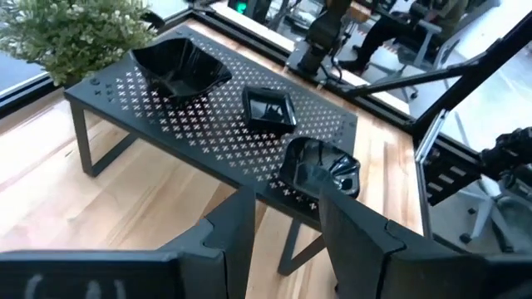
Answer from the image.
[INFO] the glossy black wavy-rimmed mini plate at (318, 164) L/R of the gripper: right
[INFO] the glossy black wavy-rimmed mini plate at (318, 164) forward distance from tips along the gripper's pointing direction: 18.8 centimetres
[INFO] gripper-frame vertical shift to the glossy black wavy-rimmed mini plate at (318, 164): 6.3 centimetres down
